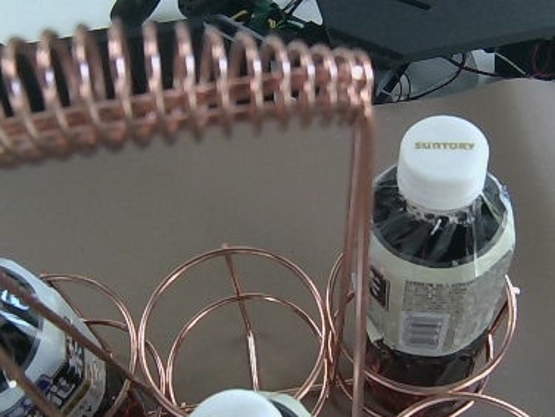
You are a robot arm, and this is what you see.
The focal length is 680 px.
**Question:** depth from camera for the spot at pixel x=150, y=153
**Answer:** Roughly 50.7 cm.

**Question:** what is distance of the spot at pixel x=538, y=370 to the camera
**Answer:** Roughly 40.3 cm from the viewpoint.

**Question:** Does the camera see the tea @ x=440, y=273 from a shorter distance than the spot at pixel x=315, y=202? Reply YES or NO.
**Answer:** YES

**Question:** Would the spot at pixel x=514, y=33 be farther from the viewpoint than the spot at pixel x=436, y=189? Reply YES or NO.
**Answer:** YES

